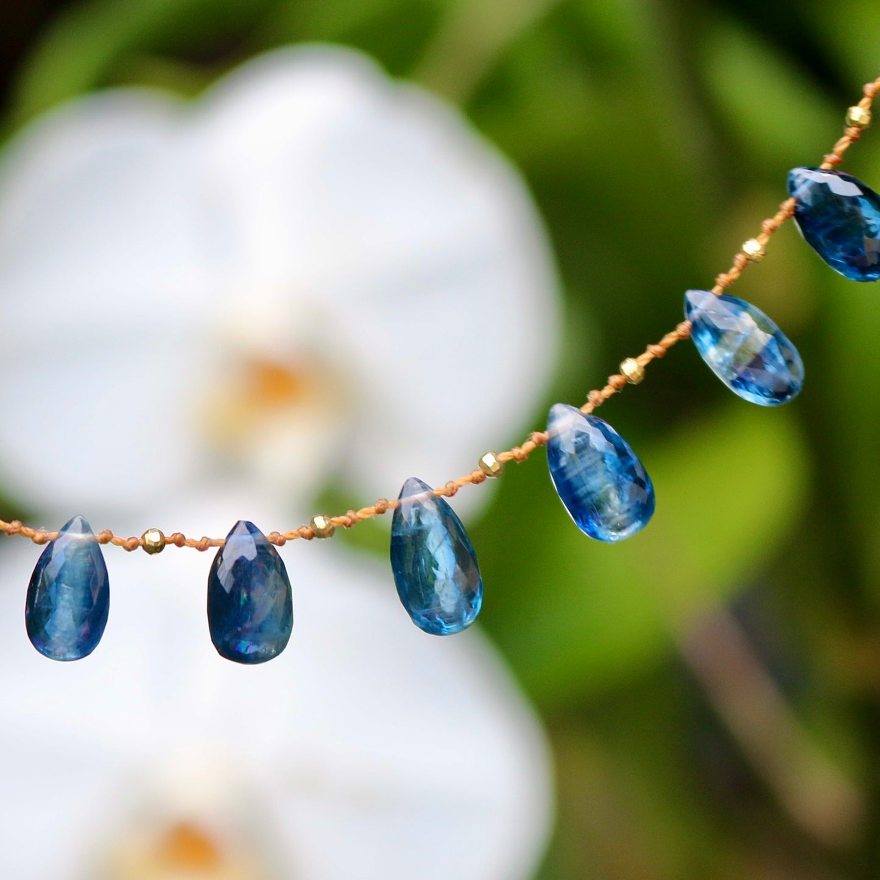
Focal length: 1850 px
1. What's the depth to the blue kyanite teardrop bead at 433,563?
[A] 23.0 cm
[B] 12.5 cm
[B]
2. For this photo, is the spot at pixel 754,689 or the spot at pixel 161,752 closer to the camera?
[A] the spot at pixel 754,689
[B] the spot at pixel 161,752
[B]
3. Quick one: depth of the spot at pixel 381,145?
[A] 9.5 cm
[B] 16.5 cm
[B]
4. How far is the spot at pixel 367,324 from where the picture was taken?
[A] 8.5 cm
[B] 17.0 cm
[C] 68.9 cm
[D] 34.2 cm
[B]
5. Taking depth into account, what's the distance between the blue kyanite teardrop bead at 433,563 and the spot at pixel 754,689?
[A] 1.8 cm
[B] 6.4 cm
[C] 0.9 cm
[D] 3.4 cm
[B]
